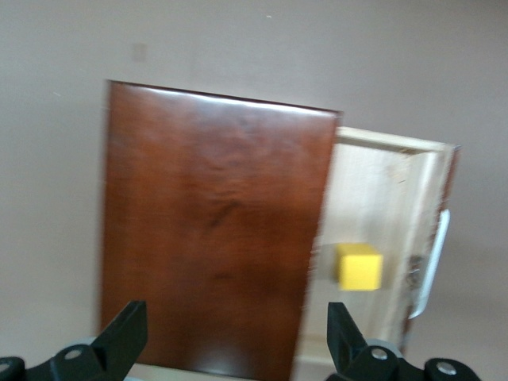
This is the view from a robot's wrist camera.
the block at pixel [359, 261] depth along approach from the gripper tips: 23.2 centimeters
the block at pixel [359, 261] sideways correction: 14.3 centimeters right
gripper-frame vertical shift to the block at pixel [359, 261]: 4.6 centimeters down
